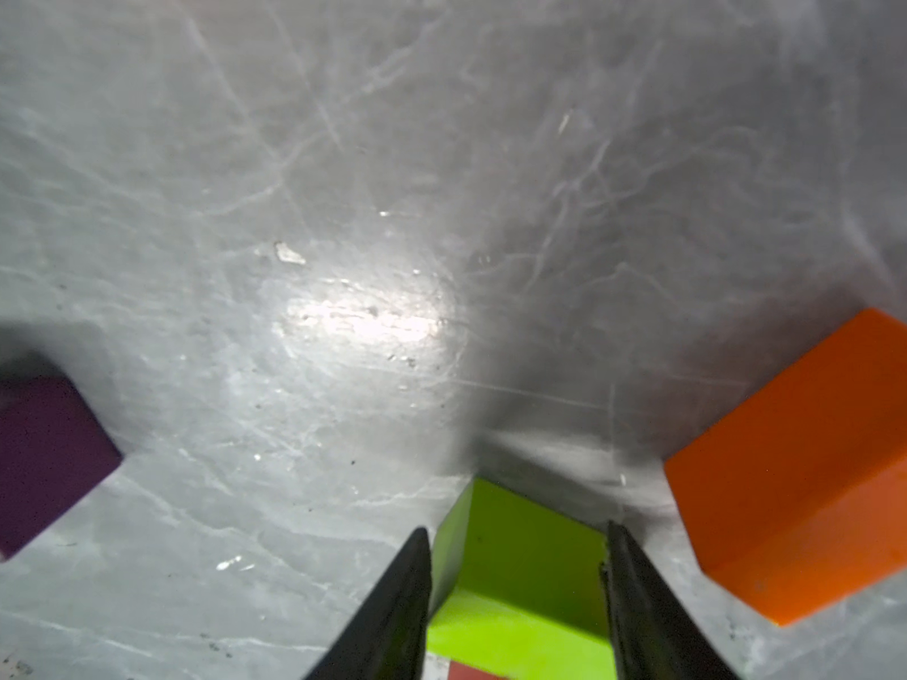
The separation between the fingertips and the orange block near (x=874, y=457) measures 3.1 in.
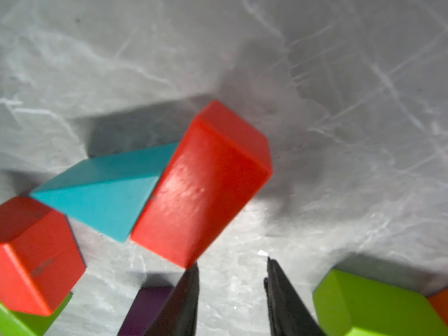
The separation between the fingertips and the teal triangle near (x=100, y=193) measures 2.6 in.
